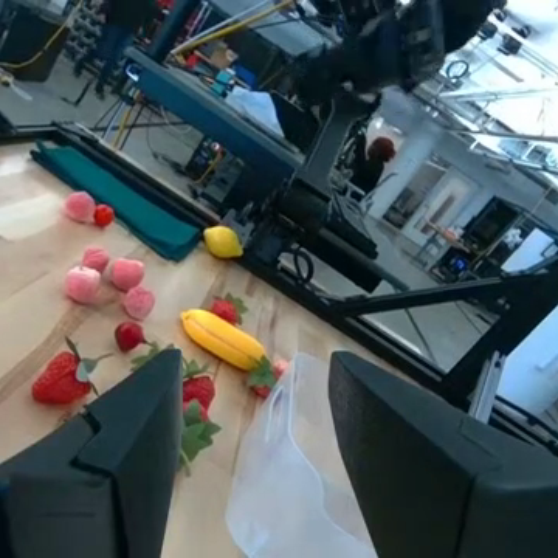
* **side offset from the gripper to the red strawberry at (130,338):** left 0.07 meters
* **remaining stroke from the gripper tips to the banana at (223,340):** 0.28 meters
* **TCP to the red strawberry at (130,338) along tool axis:** 0.23 meters
